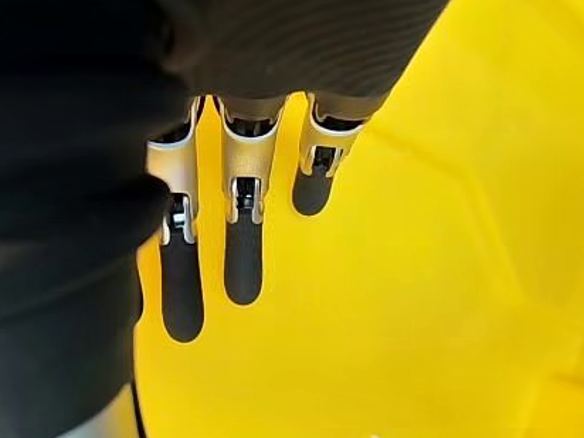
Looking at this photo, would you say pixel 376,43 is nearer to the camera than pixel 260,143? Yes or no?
Yes
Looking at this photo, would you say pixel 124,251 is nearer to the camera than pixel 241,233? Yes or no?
Yes
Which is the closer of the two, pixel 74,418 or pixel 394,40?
Checking pixel 74,418 against pixel 394,40, the one with less depth is pixel 74,418.
